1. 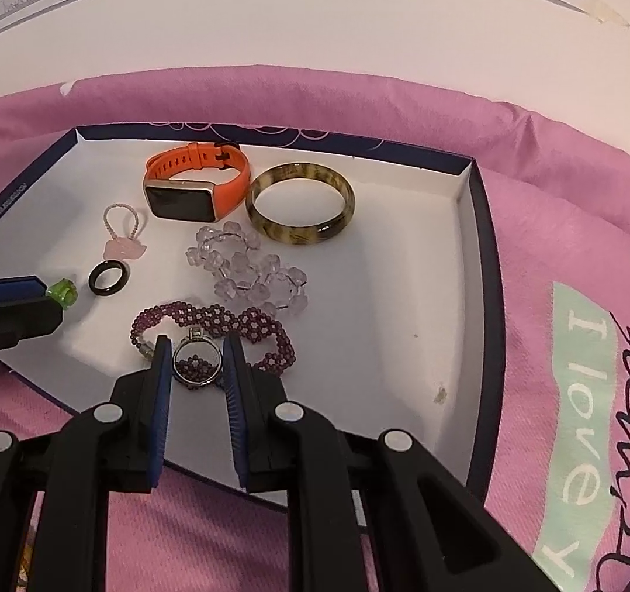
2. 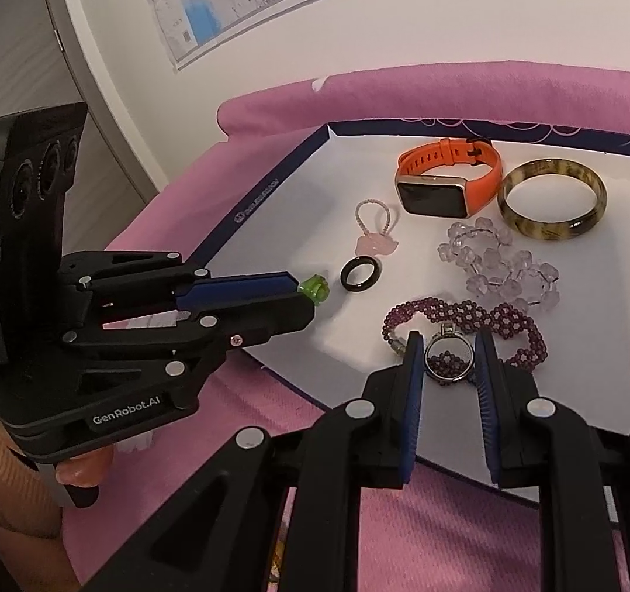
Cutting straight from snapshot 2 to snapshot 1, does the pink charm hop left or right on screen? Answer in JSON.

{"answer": "left"}

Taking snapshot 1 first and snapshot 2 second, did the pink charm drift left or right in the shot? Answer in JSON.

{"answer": "right"}

